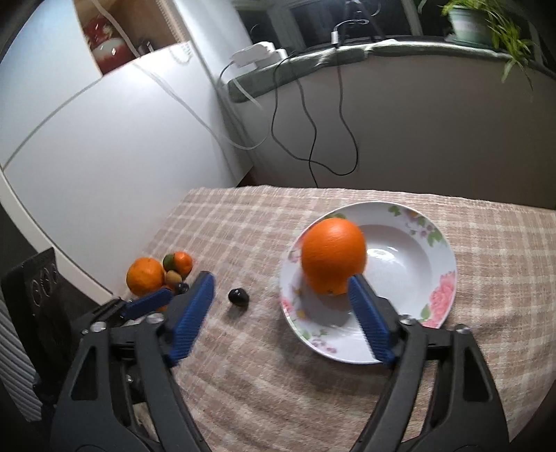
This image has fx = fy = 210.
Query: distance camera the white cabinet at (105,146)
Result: ~33.8 cm
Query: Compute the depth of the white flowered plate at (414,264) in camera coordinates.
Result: ~18.8 cm
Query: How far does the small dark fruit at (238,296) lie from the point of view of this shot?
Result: ~23.5 cm
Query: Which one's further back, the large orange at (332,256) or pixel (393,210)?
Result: pixel (393,210)
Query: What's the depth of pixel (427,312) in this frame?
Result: ~14.0 cm
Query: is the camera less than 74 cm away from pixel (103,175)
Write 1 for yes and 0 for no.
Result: 1
